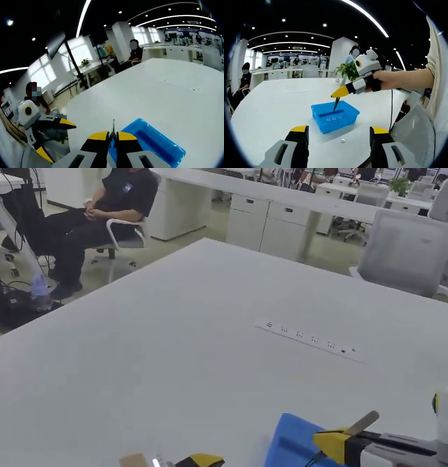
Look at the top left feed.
Estimate the camera's range to the container @ x=156, y=143. Use cm.
It's roughly 14 centimeters from the lens.
Compare the depth of the point at x=155, y=102 and the point at x=162, y=69. Which is farther?
The point at x=162, y=69 is further.
Estimate the distance between the camera and the point at x=46, y=57. Use cm.
I'd say 285 centimeters.
I want the one farther from the camera, the point at x=121, y=26 or the point at x=158, y=42.
The point at x=158, y=42 sits farther back.
